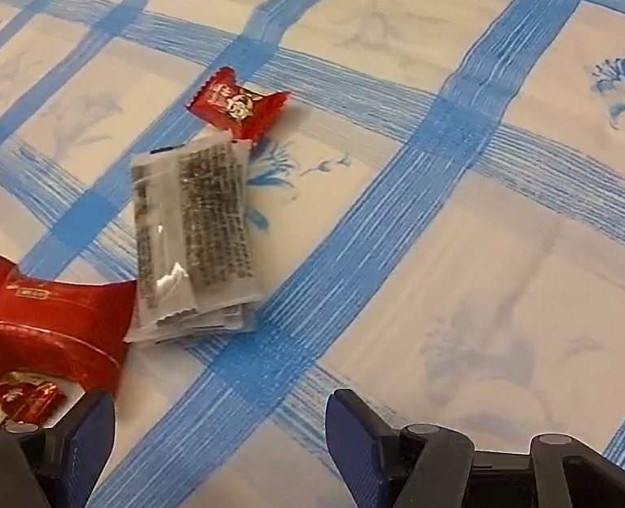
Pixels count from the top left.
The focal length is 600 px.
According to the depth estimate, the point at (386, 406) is 0.172 metres from the camera.
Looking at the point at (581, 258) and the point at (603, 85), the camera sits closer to the point at (581, 258).
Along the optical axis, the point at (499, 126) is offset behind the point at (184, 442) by 0.032 metres.
